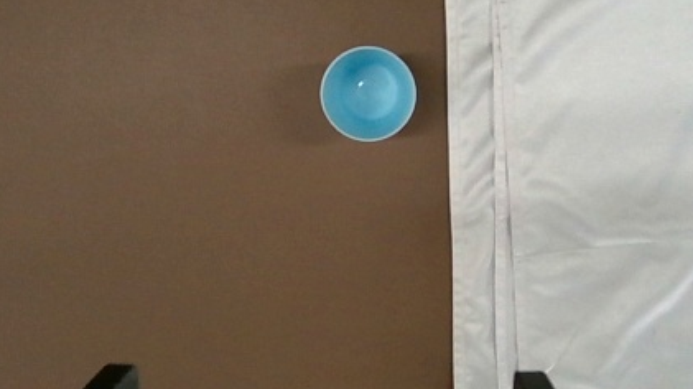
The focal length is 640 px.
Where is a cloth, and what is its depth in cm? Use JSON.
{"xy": [667, 4], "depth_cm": 57.7}
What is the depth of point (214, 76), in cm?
59.8
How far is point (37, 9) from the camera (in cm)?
59.4
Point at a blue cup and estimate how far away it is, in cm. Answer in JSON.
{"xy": [367, 93], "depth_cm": 58.3}
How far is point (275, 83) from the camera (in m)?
0.598
